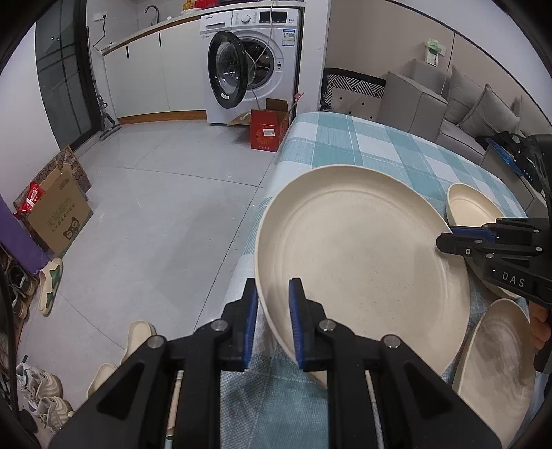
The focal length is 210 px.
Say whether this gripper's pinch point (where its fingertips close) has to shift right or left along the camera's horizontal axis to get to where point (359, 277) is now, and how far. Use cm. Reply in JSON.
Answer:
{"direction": "right", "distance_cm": 6.6}

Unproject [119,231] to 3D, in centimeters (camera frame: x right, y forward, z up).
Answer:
(-67.3, 74.5, -0.7)

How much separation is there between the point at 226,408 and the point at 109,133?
2.280 metres

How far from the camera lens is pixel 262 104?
1.154 meters

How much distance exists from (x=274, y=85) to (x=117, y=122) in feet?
5.638

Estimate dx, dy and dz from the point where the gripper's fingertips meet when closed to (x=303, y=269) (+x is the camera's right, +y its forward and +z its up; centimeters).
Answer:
(2.2, 2.1, 0.6)

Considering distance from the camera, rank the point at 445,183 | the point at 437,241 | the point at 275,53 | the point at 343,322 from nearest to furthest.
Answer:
1. the point at 343,322
2. the point at 437,241
3. the point at 445,183
4. the point at 275,53

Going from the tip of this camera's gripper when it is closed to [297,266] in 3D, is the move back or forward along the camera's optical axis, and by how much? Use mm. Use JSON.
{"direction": "forward", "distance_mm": 22}

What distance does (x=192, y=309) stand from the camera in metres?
0.587

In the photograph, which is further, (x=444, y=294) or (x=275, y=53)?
(x=275, y=53)

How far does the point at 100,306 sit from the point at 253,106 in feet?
4.346

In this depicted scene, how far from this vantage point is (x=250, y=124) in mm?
1014

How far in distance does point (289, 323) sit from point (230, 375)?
53 millimetres

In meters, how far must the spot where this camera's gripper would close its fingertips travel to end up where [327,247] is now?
0.058

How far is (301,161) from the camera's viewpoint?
0.865 ft

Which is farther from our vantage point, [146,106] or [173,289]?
[146,106]

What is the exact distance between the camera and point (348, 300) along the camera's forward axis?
0.142 m

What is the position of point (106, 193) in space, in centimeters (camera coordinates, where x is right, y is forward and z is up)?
(-93.9, 90.0, 20.4)

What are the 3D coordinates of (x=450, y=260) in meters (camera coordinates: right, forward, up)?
(0.171, 0.151, -0.030)

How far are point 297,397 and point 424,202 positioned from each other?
0.207 m

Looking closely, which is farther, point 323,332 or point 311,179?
point 311,179

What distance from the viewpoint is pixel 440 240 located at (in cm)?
15.5

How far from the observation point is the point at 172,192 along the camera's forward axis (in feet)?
2.978

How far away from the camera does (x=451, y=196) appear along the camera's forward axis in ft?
0.711

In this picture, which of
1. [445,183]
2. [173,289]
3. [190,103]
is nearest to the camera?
[445,183]

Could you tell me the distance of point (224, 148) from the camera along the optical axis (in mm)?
1147

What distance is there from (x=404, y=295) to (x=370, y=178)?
0.380ft
